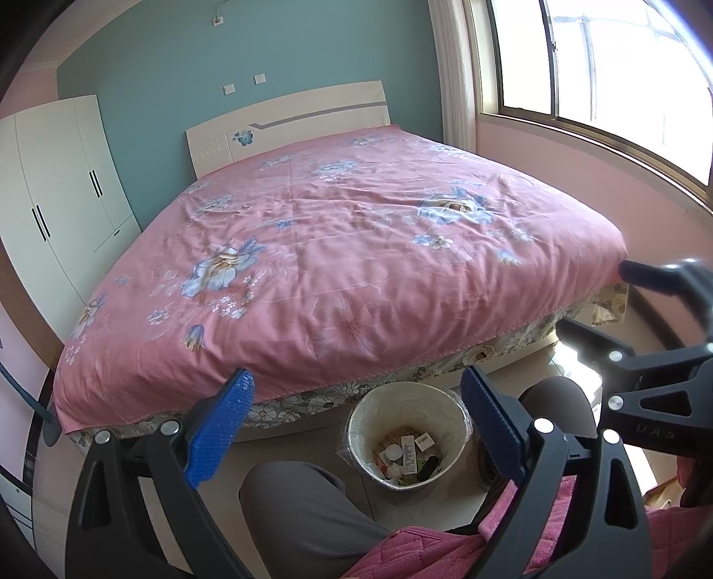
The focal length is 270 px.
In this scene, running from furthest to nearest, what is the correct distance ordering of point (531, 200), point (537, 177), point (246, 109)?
point (246, 109) → point (537, 177) → point (531, 200)

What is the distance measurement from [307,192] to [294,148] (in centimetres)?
128.3

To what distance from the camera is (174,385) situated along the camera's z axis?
40.6 cm

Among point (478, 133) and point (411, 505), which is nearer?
point (411, 505)

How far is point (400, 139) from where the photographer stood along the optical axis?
1578 mm

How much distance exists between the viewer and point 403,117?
2119 mm

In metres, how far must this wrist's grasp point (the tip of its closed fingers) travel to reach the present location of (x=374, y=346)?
0.34

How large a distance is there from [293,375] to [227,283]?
0.821 ft

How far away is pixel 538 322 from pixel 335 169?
3.429ft

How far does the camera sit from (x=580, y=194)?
1098 millimetres

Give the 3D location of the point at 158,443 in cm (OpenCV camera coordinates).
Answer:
(-7.1, 5.2, 6.6)

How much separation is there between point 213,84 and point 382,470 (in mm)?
2818

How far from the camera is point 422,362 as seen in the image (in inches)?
20.52

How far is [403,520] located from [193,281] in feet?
2.76

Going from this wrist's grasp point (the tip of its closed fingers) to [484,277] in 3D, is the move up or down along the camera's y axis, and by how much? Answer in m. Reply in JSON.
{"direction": "up", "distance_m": 0.069}

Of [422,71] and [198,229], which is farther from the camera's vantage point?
[422,71]

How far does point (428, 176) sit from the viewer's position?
34.89 inches

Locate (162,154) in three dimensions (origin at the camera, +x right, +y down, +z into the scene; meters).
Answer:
(-1.831, -1.312, 1.797)

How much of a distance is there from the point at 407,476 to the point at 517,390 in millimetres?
483

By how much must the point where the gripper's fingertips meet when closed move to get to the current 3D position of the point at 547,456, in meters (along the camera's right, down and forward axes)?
(0.060, 0.017, -0.070)

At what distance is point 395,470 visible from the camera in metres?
0.62

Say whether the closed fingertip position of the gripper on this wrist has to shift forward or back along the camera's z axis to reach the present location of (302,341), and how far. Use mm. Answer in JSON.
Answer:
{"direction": "forward", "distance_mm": 310}

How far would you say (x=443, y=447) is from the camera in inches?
24.71

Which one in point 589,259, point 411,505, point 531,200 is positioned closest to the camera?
point 589,259

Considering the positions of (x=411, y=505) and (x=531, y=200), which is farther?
(x=531, y=200)

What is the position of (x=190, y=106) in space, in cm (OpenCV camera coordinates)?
(-148.9, -167.0, 162.1)

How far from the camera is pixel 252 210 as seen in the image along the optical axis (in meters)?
0.88
